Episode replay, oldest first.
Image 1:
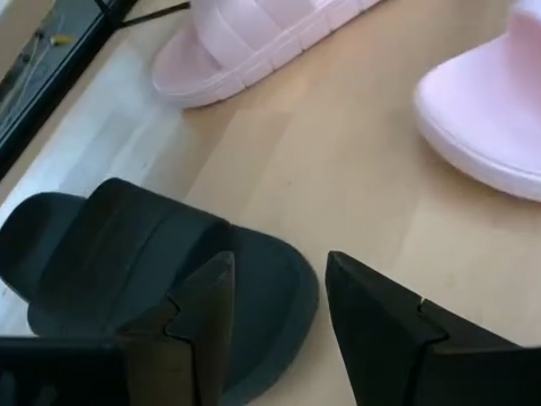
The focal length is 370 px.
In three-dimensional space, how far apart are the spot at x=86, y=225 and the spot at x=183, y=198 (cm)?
8.1 centimeters
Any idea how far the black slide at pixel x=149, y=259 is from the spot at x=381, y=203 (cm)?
12.0 centimeters
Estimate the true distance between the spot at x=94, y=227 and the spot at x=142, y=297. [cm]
4.7 centimeters
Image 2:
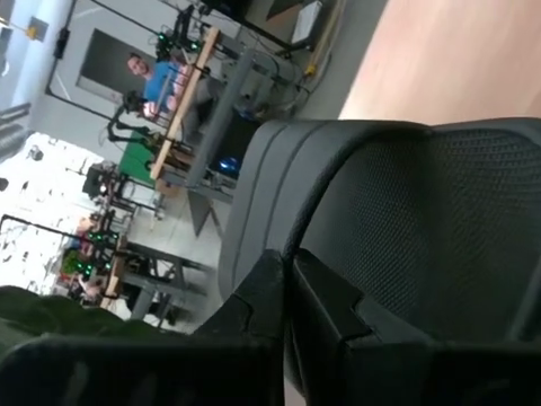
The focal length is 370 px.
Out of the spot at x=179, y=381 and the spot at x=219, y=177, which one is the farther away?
the spot at x=219, y=177
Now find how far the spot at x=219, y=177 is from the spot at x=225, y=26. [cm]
135.4 centimeters
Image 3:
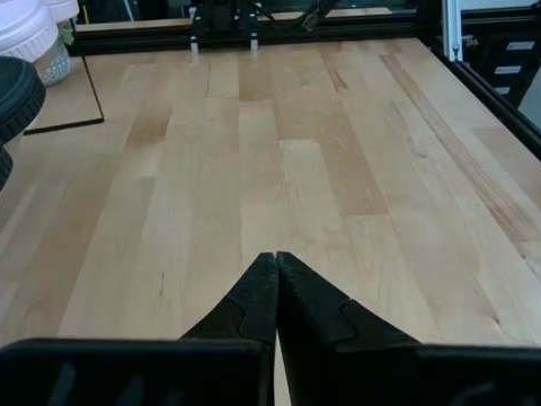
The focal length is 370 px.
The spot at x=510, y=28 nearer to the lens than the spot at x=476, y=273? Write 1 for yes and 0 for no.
0
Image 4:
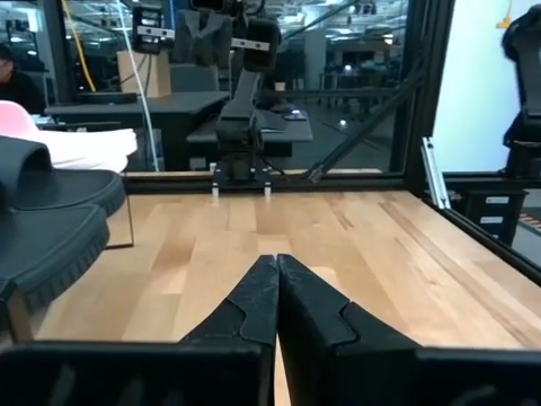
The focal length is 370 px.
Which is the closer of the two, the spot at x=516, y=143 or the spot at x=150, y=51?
the spot at x=150, y=51
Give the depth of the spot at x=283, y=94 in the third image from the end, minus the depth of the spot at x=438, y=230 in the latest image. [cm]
265.7 centimeters
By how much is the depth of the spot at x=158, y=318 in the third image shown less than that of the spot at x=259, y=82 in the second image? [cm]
295.4 centimeters
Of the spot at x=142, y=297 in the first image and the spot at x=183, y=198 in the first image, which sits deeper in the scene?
the spot at x=183, y=198 in the first image
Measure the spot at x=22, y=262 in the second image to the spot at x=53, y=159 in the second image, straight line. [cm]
113.5 centimeters
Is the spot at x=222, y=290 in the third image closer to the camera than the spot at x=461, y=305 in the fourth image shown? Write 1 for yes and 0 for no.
1
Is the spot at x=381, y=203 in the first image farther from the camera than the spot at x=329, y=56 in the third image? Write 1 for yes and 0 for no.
0
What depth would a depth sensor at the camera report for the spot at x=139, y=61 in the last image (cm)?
119.5 centimeters
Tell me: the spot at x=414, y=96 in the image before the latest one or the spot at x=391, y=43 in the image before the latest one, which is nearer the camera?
the spot at x=414, y=96 in the image before the latest one
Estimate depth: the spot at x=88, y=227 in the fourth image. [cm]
15.9 centimeters
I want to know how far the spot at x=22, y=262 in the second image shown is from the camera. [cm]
341.8 centimeters
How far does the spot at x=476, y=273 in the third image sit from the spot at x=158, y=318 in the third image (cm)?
25.5 centimeters
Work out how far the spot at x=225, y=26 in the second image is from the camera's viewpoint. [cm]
325.6 centimeters
